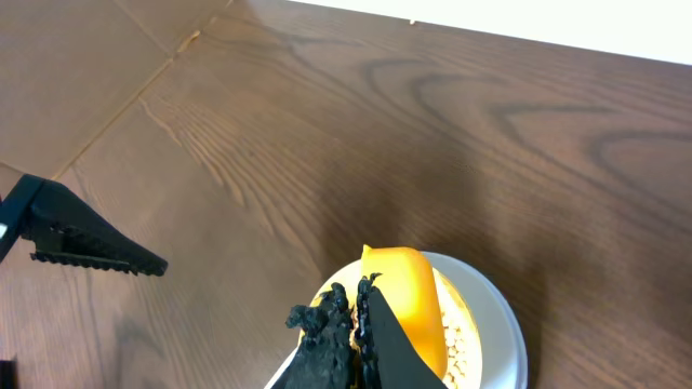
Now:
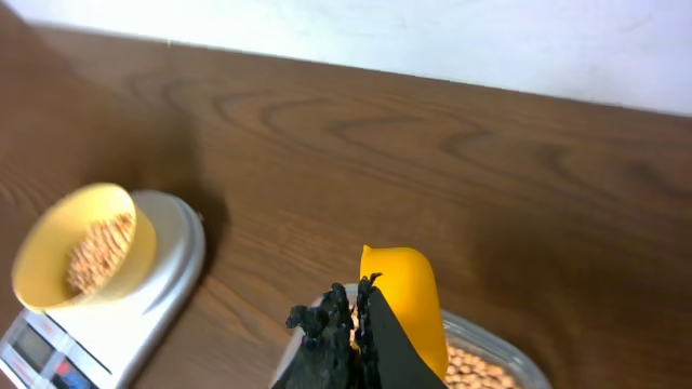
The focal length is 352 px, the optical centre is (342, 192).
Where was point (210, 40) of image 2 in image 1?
[480, 20]
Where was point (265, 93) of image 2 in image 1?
[584, 109]
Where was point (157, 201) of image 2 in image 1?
[454, 272]
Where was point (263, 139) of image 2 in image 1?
[595, 188]
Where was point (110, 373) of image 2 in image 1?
out of view
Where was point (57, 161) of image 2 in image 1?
[287, 161]
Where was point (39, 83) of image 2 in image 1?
[261, 63]
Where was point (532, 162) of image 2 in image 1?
out of view
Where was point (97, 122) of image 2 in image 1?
[329, 118]
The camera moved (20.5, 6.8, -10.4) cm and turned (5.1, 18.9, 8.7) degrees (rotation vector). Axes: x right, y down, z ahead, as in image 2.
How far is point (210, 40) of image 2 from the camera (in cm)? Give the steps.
Match in image 1: (480, 20)
Lens distortion: small
Corrected for the turn = (480, 20) rotated by (-5.1, -18.9, -8.7) degrees = (333, 57)
Parallax in x = 333 - 210 = 123 px
Pixels from centre = 333 - 342 = -9 px
Depth = (focal length · move right - pixels from centre · move ahead) / parallax = (352 · 20.5 - (-9) · (-10.4)) / 123 = (7216 - 93.6) / 123 = 7122.4 / 123 = 57.9 cm
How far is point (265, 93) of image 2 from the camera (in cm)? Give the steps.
Match in image 1: (584, 109)
Lens distortion: small
Corrected for the turn = (584, 109) rotated by (-5.1, -18.9, -8.7) degrees = (428, 129)
Parallax in x = 428 - 265 = 163 px
Pixels from centre = 428 - 342 = 86 px
Depth = (focal length · move right - pixels from centre · move ahead) / parallax = (352 · 20.5 - 86 · (-10.4)) / 163 = (7216 - (-894.4)) / 163 = 8110.4 / 163 = 49.8 cm
